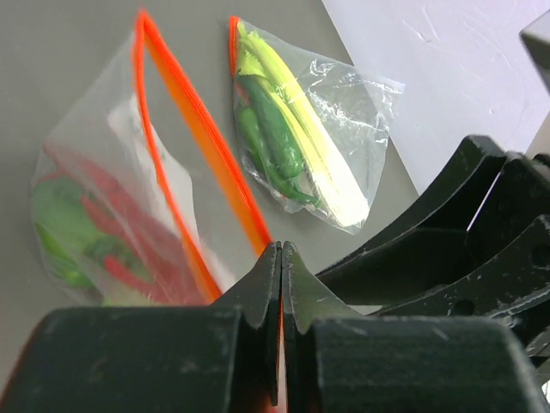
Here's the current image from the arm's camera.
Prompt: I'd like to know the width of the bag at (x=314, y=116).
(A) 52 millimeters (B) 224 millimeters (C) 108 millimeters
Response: (B) 224 millimeters

